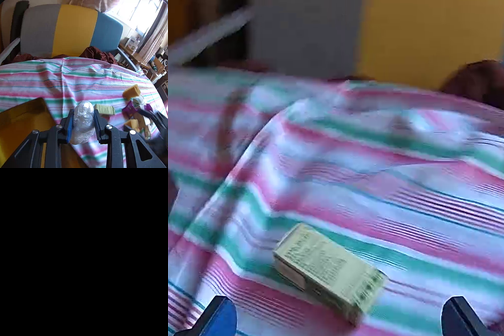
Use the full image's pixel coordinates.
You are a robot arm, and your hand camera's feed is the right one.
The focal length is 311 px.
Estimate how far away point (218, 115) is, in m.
0.372
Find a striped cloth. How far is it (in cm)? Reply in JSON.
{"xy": [396, 188], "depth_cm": 28.3}
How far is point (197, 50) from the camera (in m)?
0.682
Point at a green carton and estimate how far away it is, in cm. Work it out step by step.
Position in the image: (330, 272)
Edges: (280, 241), (372, 301)
Span in the image = sqrt((372 - 280)^2 + (301 - 241)^2) = 110 px
Physical span: about 7.4 cm
Depth = focal length * physical span / span in the image = 311 * 7.4 / 110 = 20.9 cm
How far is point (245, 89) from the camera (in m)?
0.395
